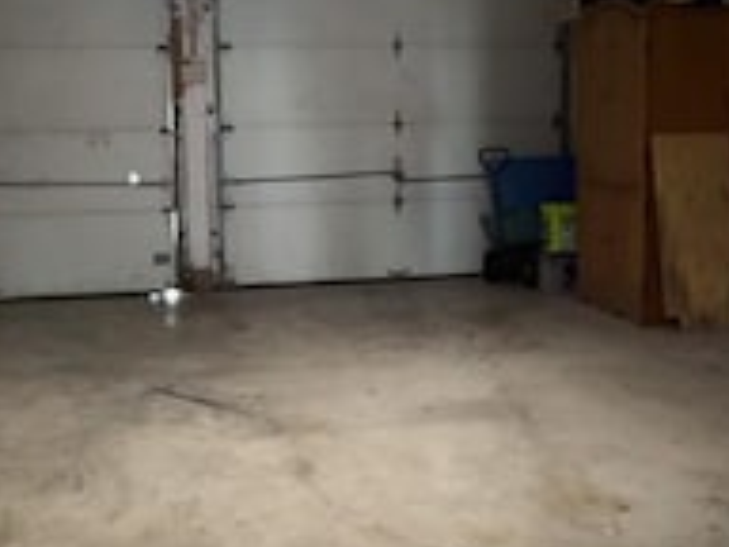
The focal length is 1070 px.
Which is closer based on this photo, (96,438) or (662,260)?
(96,438)

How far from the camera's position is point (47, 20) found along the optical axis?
6450 millimetres

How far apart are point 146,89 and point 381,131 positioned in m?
1.57

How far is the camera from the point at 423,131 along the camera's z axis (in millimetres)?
7145

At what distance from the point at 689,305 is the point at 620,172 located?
0.79 m

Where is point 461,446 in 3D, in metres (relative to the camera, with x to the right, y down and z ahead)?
(0.34, 0.61, 3.91)

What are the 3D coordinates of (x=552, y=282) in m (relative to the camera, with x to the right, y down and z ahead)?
(1.15, 0.04, 6.67)

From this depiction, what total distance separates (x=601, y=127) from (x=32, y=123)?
3441mm

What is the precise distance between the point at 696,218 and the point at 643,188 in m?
0.32

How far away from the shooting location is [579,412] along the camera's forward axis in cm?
429

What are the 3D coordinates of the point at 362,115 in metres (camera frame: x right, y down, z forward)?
(-0.02, -1.06, 7.05)

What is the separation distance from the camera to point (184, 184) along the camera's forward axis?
6.79 metres

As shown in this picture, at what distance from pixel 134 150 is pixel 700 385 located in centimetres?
375

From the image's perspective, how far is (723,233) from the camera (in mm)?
5734

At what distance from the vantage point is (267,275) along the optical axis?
7042 millimetres

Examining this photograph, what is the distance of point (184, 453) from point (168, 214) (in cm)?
319

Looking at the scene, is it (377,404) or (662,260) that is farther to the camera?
(662,260)

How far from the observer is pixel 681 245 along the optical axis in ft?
18.7

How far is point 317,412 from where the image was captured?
4313mm

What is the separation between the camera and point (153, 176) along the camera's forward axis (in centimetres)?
674
